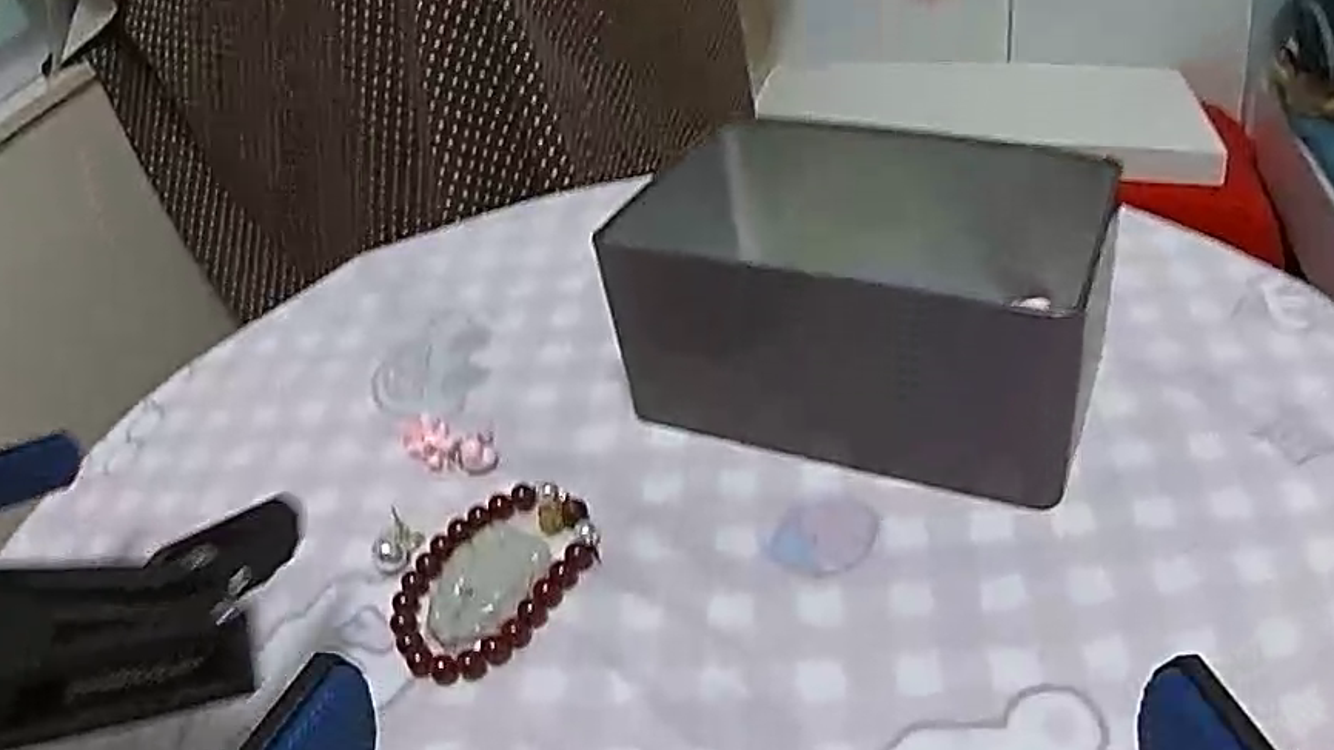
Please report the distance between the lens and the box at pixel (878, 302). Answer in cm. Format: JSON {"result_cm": 24.4}
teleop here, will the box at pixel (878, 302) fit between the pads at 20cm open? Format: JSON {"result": true}
